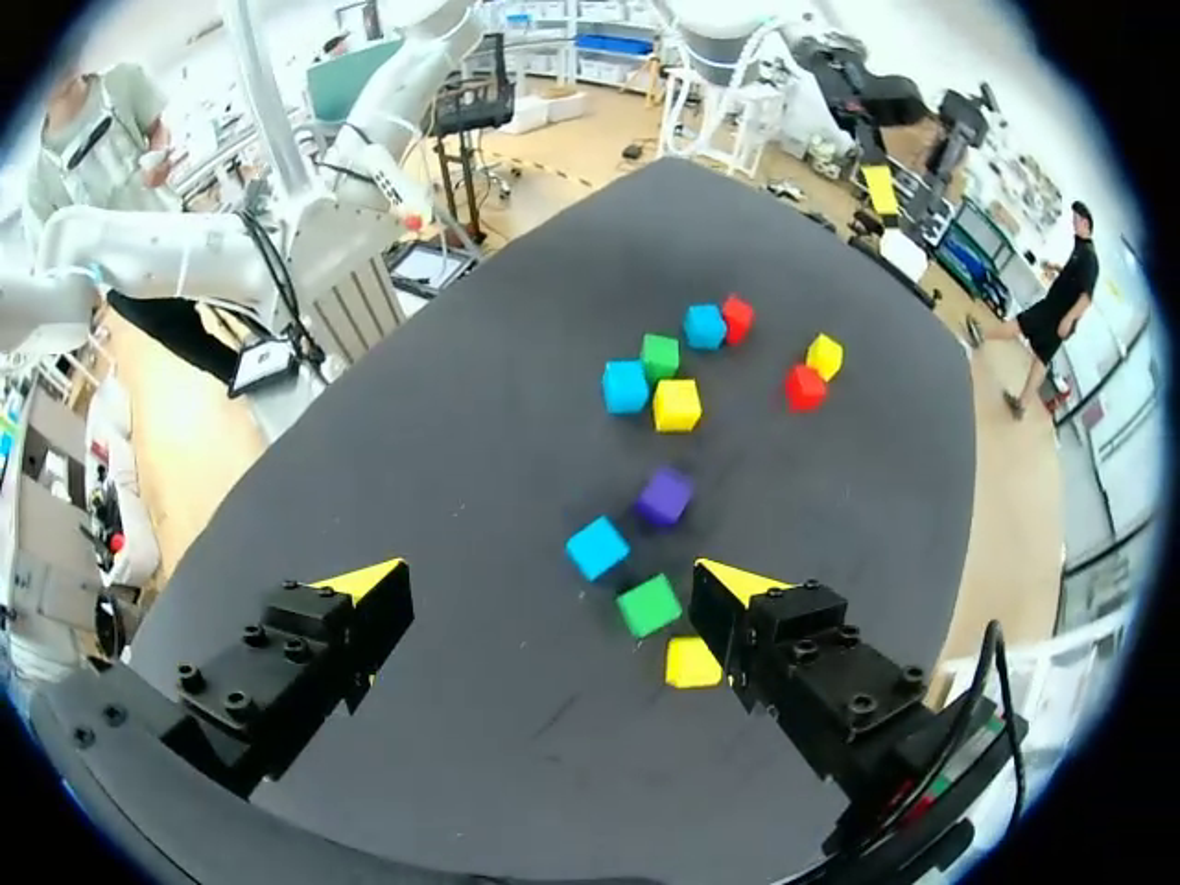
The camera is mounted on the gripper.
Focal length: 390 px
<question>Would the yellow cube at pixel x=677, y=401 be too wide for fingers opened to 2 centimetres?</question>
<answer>yes</answer>
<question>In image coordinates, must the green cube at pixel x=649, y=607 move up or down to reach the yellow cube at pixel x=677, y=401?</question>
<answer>up</answer>
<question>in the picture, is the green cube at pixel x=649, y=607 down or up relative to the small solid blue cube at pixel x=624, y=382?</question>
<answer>down</answer>
